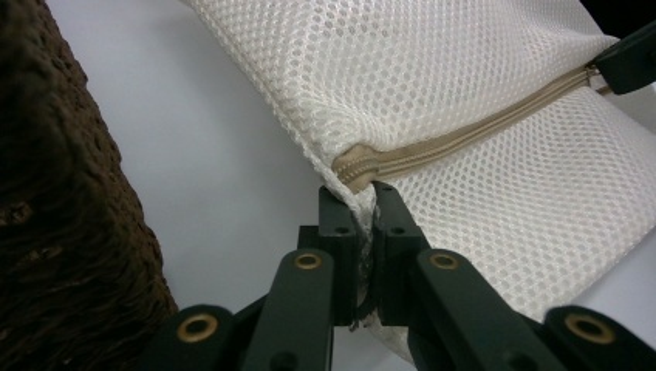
Of the two, the zipper @ 464,135 and the spot at pixel 143,209, the one nearest the camera is the spot at pixel 143,209.
Relative to the camera, the spot at pixel 466,146 is deeper than the spot at pixel 222,232 by 3.8 cm.
In camera coordinates, the spot at pixel 551,136 has a depth of 20.0 cm.
Seen from the camera, the spot at pixel 426,152 lies at a depth of 16.8 cm.
The distance between the lens and the spot at pixel 616,129 is 20.6 cm.
Looking through the camera, the spot at pixel 189,64 is about 20.8 cm away.
